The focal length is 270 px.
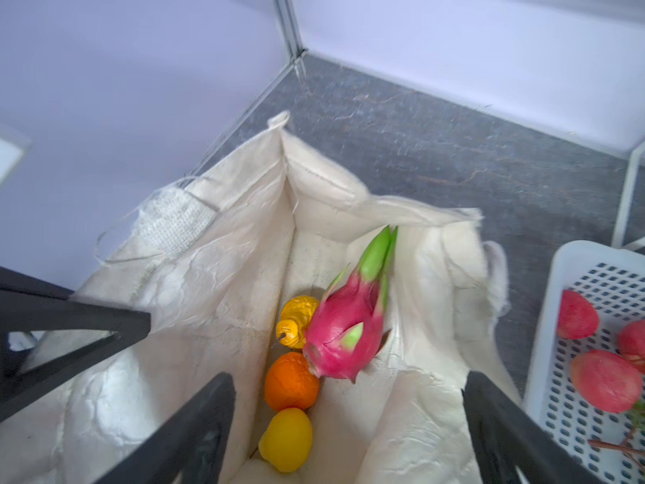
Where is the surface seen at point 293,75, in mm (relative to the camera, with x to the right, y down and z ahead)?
(-68, -382, 662)

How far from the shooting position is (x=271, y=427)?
32.8cm

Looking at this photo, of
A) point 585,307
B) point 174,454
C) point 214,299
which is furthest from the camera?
point 585,307

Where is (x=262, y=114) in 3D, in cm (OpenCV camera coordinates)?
(-13.4, -27.4, 62.8)

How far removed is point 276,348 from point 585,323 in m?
0.388

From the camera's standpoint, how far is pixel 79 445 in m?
0.194

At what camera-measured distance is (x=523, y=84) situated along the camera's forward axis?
18.06 inches

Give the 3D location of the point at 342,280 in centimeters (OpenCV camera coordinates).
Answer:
(2.7, 4.5, 34.2)

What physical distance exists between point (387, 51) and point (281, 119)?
52.9 centimetres

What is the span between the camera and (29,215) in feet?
1.552

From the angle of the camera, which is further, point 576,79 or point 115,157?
point 115,157

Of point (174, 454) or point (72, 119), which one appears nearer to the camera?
point (174, 454)

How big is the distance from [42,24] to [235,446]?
553mm

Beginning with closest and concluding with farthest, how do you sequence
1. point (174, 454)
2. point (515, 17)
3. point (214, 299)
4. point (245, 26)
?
point (174, 454), point (214, 299), point (515, 17), point (245, 26)

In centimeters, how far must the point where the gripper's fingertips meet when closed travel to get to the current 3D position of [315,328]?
22.5

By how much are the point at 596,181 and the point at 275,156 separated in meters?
0.540

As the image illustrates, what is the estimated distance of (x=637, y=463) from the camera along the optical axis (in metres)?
0.265

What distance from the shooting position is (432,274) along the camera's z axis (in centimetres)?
23.1

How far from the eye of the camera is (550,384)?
0.320 metres

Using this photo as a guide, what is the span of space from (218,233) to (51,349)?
0.357 ft

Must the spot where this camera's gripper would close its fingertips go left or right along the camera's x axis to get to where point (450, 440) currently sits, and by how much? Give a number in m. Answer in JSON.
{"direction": "right", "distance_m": 0.098}

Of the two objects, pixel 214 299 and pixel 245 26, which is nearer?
pixel 214 299

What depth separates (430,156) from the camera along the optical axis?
493mm

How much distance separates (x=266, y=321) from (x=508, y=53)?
578 millimetres

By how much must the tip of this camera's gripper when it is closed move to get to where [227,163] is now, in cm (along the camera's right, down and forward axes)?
(-6.8, -9.4, 8.2)

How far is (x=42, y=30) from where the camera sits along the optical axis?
0.387 m

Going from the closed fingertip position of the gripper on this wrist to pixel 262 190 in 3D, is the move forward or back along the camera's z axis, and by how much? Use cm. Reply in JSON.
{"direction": "forward", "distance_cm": 12.2}
